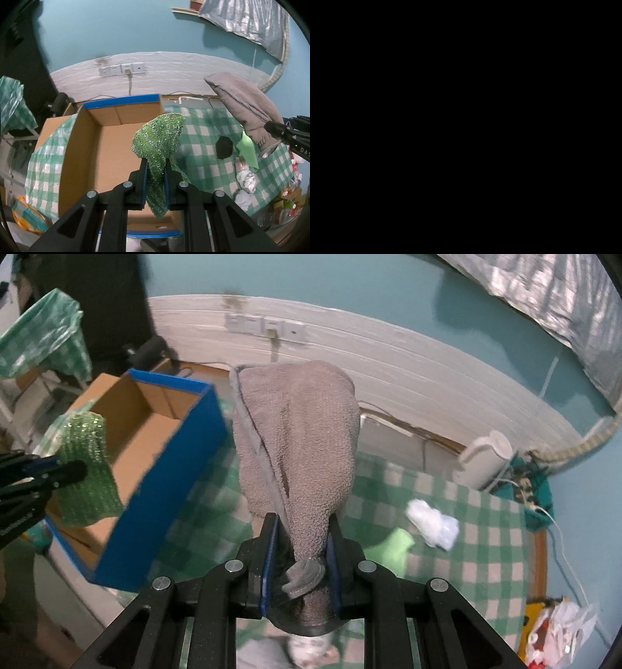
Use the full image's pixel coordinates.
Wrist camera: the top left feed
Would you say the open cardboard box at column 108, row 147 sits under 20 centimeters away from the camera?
No
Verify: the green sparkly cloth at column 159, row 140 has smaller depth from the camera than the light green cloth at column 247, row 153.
Yes
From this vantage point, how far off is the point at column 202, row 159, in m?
0.307 meters
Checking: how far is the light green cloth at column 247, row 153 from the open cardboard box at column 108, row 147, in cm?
47.6 centimeters
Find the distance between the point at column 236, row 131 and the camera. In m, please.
0.376 meters
